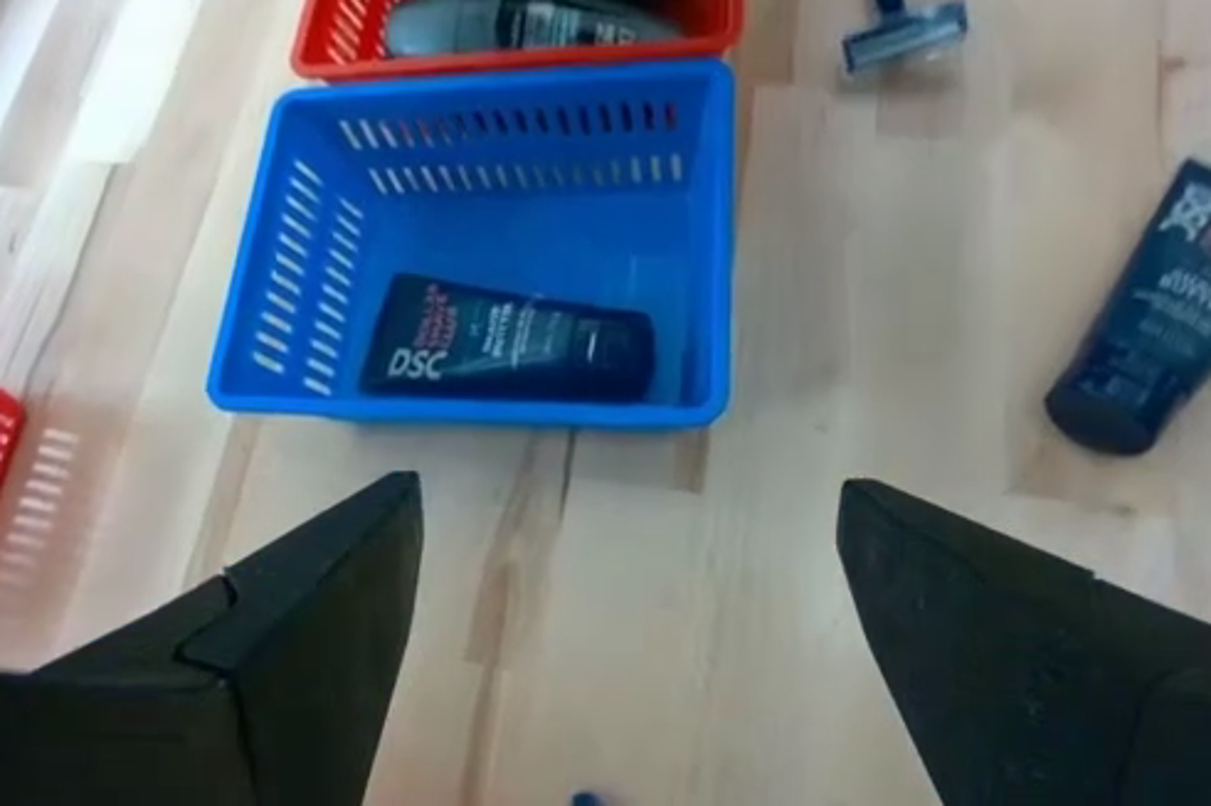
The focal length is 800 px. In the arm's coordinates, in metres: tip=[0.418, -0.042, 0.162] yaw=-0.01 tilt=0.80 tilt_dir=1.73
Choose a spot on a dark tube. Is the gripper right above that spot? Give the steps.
Dark tube: pixel (501, 343)
Spot straight below the gripper: (677, 631)
Gap right in the image ≈ -0.049 m
Gap up in the image ≈ 0.086 m
Image right, in the arm's axes = (cos(yaw), sin(yaw)) = (cos(-0.01), sin(-0.01)) = (1.000, -0.010)
Image up, in the arm's axes = (-sin(yaw), cos(yaw)) = (0.010, 1.000)
Move = gap right · image right + gap up · image up = -0.049 · (1.000, -0.010) + 0.086 · (0.010, 1.000) = (-0.048, 0.086) m
New position = tip + move = (0.418, -0.042) + (-0.048, 0.086) = (0.370, 0.044) m
Distance to move = √((-0.048)² + 0.086²) = 0.098 m
Lined up (within 0.02 m)? 0.098 ≥ 0.02, so no
